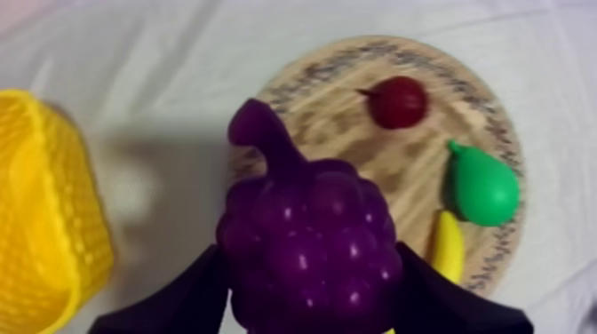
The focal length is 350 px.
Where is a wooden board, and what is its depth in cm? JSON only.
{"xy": [399, 156], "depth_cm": 34.9}
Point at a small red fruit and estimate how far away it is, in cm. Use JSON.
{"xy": [399, 99], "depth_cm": 31.6}
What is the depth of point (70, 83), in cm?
34.4
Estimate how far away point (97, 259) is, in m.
0.272
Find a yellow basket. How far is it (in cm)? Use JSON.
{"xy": [65, 225], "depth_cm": 22.9}
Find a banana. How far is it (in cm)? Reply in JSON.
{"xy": [449, 247], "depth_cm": 32.5}
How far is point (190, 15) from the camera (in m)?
0.350
